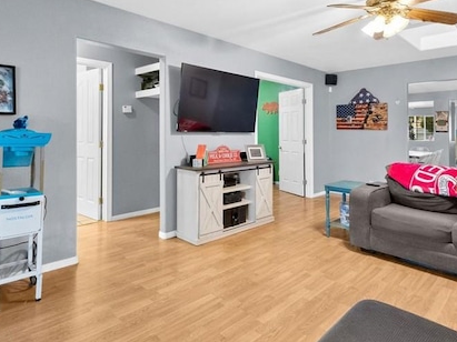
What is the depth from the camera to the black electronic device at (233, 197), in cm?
418.0
